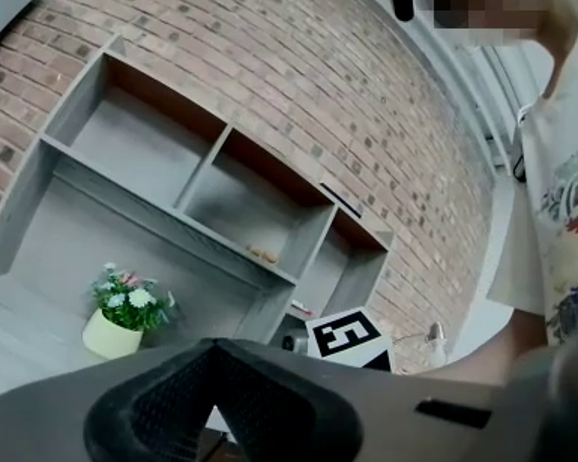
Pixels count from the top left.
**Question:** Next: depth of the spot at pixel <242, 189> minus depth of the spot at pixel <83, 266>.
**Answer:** 20.4 cm

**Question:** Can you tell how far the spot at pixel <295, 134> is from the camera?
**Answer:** 66.8 cm

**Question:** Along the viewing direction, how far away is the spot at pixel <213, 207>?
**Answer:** 53.8 cm

